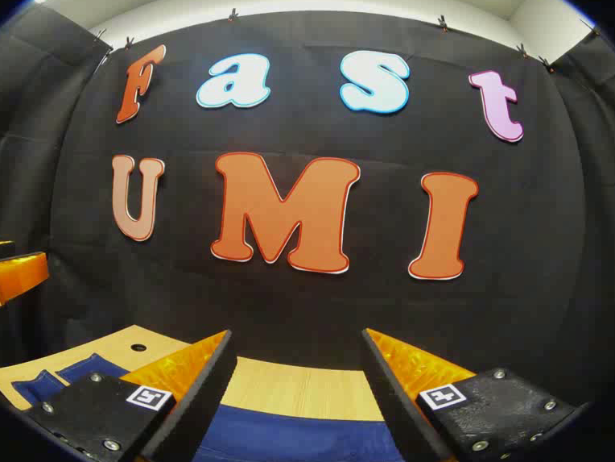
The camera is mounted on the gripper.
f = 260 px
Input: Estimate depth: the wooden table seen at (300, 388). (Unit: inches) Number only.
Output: 22.8
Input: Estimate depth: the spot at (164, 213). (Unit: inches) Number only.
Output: 27.4
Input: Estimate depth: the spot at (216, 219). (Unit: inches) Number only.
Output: 26.8
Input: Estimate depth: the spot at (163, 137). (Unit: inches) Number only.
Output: 27.2
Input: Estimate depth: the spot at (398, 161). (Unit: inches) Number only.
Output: 25.3
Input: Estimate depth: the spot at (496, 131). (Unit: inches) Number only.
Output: 23.8
